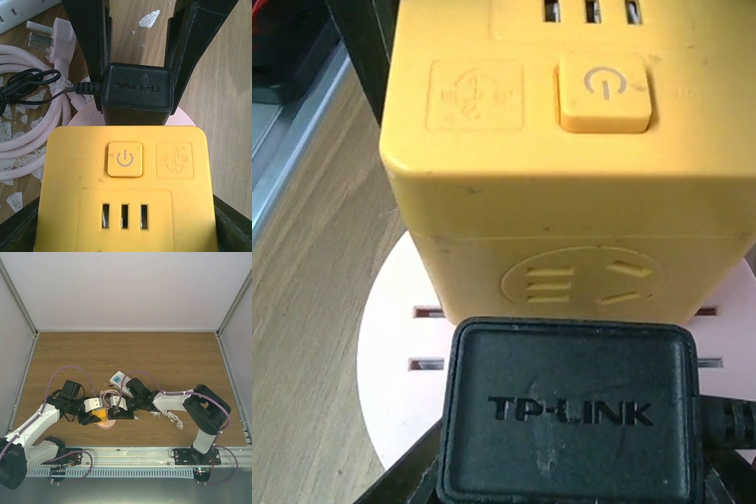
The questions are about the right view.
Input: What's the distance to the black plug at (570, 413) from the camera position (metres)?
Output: 0.067
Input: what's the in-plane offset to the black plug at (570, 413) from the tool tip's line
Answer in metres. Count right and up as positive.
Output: (0.000, 0.025)
